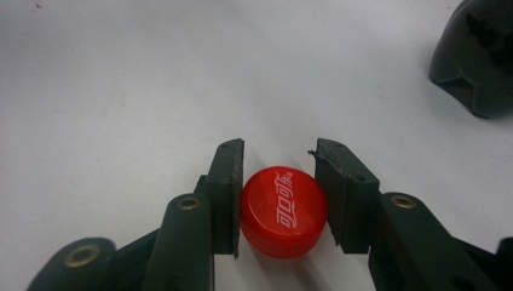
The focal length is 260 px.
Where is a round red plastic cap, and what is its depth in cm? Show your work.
Position in the image: (284, 211)
Endpoints: (284, 166), (284, 257)
Size in the image = 257 - 166 = 91 px
Actual size ~ 2.6 cm
Depth = focal length * actual size / size in the image = 260 * 2.6 / 91 = 7.4 cm
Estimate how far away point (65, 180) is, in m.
0.118
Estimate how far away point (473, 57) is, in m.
0.110
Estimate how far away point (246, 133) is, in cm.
12.6
